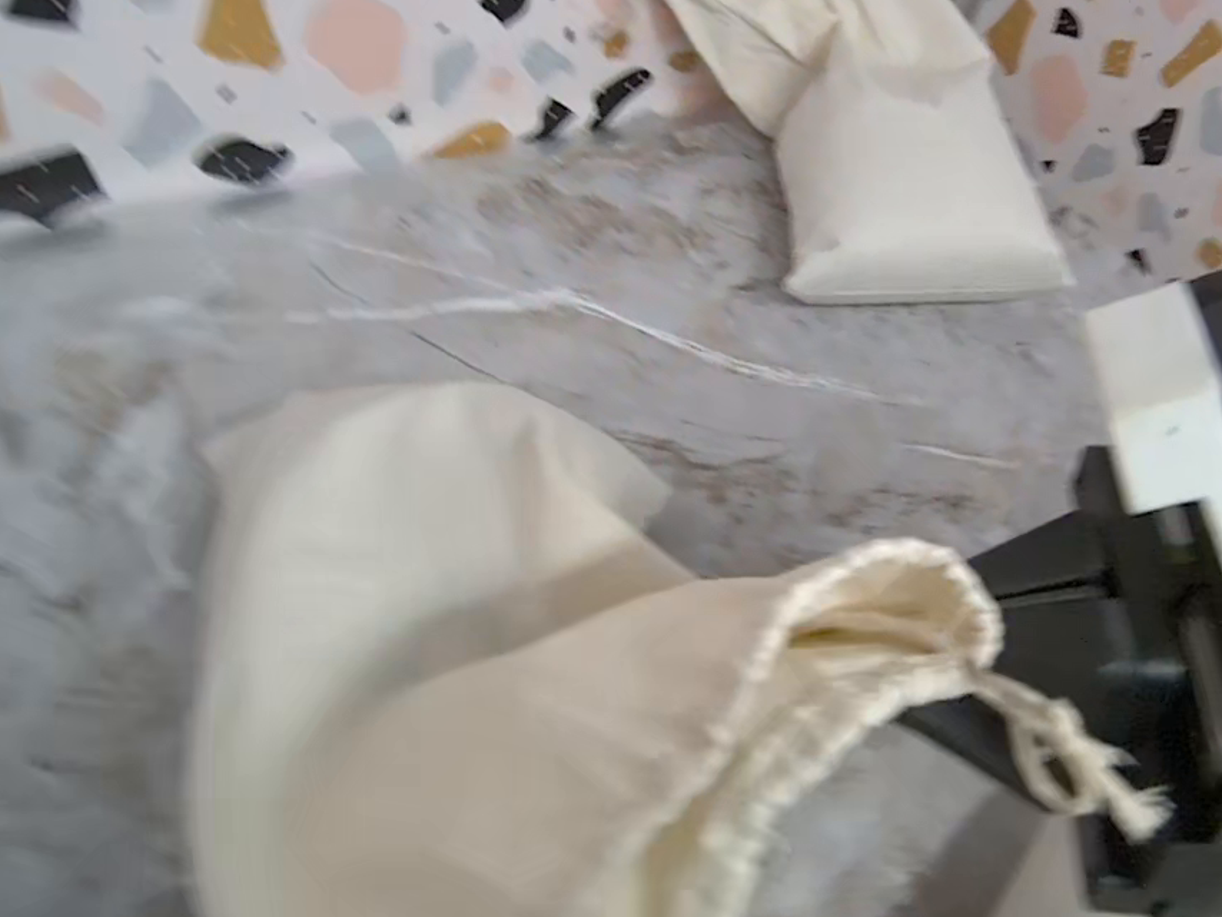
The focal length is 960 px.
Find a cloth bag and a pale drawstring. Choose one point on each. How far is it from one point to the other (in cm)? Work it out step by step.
Cloth bag: pixel (822, 23), depth ≈ 60.7 cm
Pale drawstring: pixel (1051, 733), depth ≈ 21.0 cm
Offset in the image plane ≈ 31.2 cm
Depth offset = 60.7 - 21.0 = 39.7 cm
Straight-line distance = √(offset in the image plane² + depth offset²) = √(31.2² + 39.7²) = 50.5 cm
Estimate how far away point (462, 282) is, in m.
0.506
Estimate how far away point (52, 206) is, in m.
0.476
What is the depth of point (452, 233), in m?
0.527
